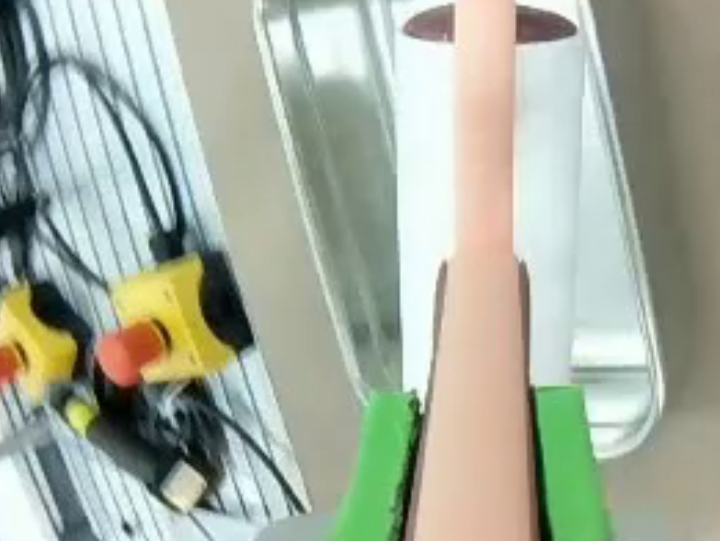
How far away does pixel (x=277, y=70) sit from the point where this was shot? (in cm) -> 34.3 centimeters
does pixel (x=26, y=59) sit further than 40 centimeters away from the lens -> yes
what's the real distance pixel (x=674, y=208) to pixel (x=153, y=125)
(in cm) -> 48.9 centimeters
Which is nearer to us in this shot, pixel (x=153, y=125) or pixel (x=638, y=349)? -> pixel (x=638, y=349)
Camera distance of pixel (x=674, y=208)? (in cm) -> 32.6 centimeters
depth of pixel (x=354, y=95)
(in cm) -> 37.3 centimeters
